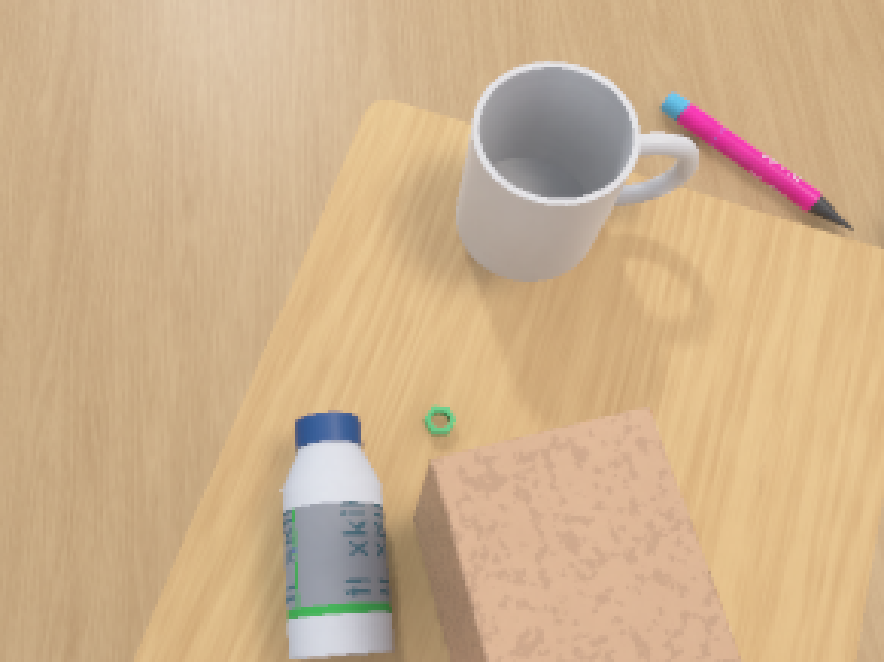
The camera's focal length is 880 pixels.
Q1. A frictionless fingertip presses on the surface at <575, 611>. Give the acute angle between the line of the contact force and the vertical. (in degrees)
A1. 0

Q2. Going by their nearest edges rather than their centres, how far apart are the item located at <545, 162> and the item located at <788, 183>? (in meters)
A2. 0.052

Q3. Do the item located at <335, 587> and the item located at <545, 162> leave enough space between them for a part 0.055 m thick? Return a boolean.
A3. True

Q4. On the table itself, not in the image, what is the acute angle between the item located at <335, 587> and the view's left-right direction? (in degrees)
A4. 84

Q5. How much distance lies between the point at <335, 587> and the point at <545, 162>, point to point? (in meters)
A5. 0.248

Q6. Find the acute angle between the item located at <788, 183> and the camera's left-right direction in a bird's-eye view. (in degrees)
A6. 40

